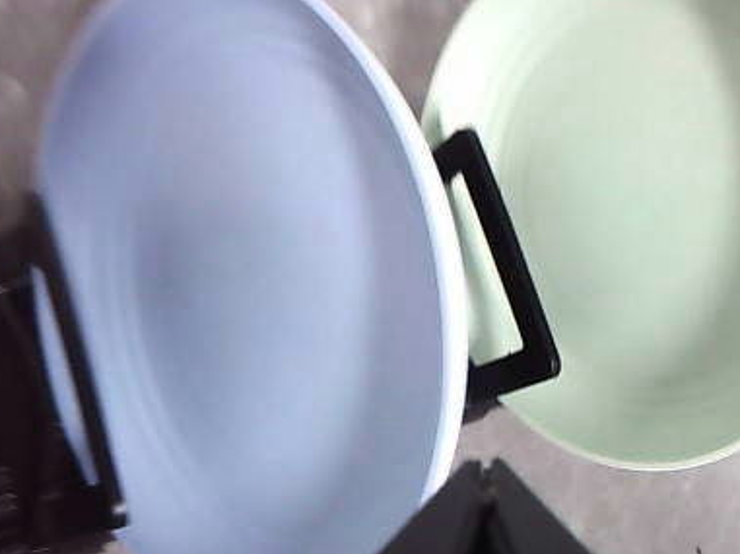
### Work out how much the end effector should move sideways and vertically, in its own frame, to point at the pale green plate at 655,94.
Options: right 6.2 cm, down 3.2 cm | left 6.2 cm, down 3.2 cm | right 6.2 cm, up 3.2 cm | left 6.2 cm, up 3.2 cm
right 6.2 cm, up 3.2 cm

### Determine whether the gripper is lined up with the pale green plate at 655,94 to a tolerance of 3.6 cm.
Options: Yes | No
No

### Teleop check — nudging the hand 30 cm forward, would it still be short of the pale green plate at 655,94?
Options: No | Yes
No

